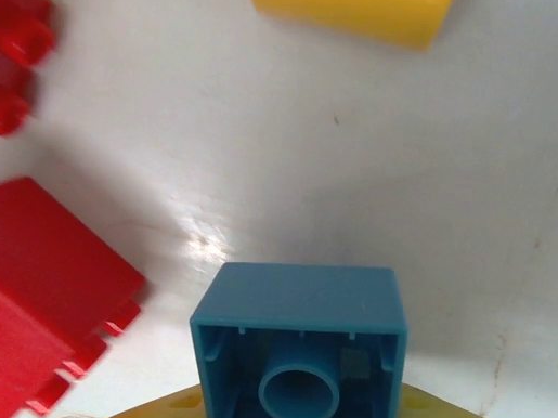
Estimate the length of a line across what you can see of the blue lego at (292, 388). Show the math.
True size ≈ 3.1 cm
Opposite edges: (202, 388), (401, 388)
Size in pixels = 401 - 202 = 199 px
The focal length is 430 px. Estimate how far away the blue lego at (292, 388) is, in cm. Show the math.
Distance from the camera = focal length · true size / size in pixels = 430 · 3.1 / 199 = 6.7 cm
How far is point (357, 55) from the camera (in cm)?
8.3
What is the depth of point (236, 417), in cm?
8.3
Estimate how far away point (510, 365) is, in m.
0.105
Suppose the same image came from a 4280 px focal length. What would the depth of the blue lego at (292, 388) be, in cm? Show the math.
Distance from the camera = focal length · true size / size in pixels = 4280 · 3.1 / 199 = 66.7 cm
